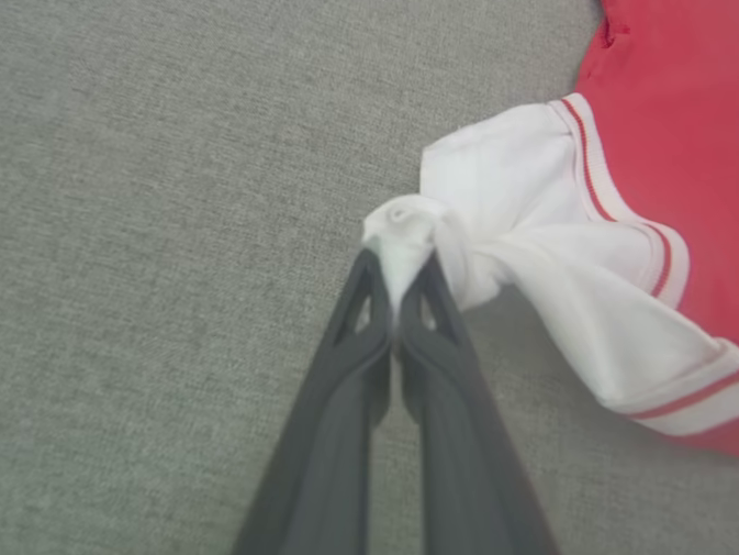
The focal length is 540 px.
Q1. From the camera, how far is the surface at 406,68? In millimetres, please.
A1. roughly 207 millimetres

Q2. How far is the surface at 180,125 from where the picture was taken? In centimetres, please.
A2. roughly 17.6 centimetres

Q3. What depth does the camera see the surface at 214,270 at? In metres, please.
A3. roughly 0.159 metres

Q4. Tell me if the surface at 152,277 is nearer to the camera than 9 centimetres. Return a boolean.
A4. false

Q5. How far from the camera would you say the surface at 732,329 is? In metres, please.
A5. roughly 0.170 metres

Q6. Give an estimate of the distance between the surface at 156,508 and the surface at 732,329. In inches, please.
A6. roughly 7.0 inches

